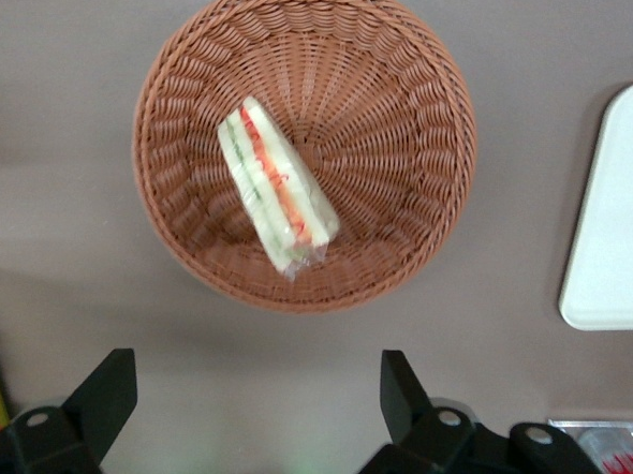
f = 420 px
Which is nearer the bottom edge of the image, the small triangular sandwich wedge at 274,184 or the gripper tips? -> the gripper tips
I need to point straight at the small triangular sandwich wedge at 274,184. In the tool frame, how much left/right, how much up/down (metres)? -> 0.001 m to the left, 0.053 m up
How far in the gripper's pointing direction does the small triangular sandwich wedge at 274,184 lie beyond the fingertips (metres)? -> 0.174 m
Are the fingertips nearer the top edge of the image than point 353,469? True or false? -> true
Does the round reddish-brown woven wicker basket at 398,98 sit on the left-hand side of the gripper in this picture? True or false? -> false
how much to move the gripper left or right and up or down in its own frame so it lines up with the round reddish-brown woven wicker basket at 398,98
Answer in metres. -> 0.109 m to the right, 0.127 m up
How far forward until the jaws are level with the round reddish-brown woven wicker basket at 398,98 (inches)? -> 9.3 in
